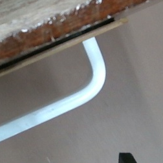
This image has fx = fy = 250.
**Question:** The handle @ 68,104 closer than 10 inches to the lens?
**Answer:** yes

**Question:** depth from camera for pixel 61,147
**Answer:** 11.3 inches, roughly.

**Question:** Find out if pixel 99,129 is farther than 24 inches from the camera
**Answer:** no

